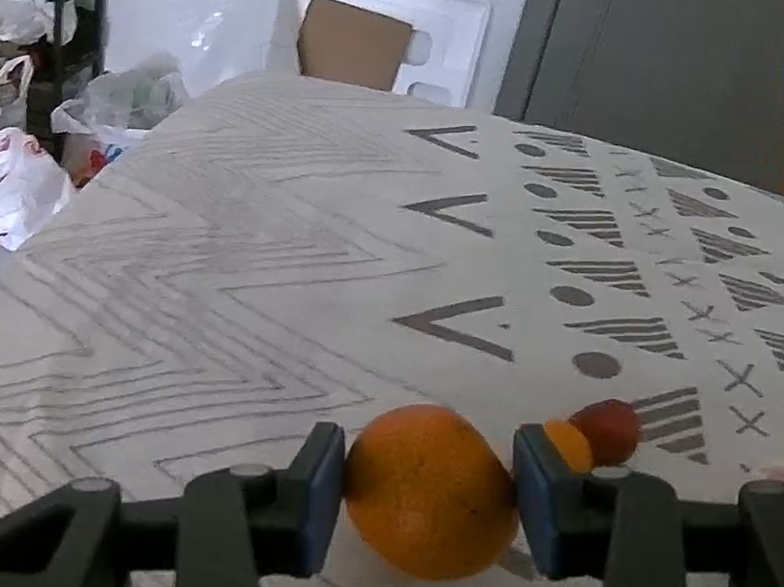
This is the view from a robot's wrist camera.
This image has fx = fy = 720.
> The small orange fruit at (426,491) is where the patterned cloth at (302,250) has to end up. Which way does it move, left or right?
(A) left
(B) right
(B)
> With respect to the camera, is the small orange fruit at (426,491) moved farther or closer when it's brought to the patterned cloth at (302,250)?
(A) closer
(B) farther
(B)
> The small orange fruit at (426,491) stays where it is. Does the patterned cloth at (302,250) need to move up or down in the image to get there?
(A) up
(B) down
(B)
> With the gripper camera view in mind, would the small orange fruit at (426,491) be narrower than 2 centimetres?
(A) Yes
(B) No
(B)
